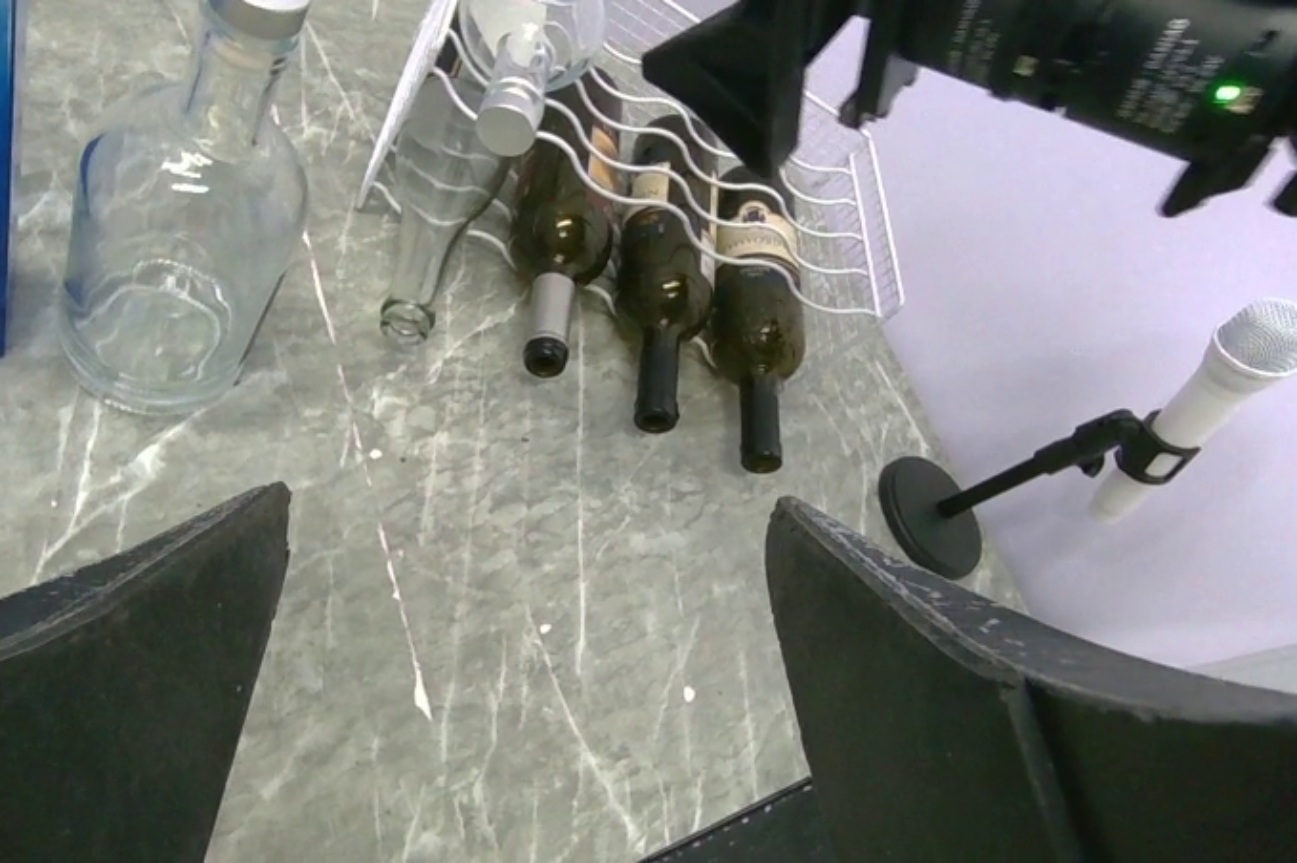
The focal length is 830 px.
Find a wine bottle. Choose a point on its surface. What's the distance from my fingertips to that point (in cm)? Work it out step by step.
Where the fingertips would meet: at (525, 507), depth ≈ 14.9 cm
Wine bottle: at (564, 214), depth ≈ 57.1 cm
Forward = object depth - fingertip depth = 57.1 - 14.9 = 42.2 cm
Right of the fingertips ≈ 1.0 cm
Down from the fingertips ≈ -15.3 cm
Straight-line distance = √(forward² + right² + down²) = √(42.2² + 1.0² + (-15.3)²) = 44.9 cm
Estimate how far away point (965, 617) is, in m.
0.090
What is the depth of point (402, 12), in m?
0.699
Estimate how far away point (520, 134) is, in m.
0.447
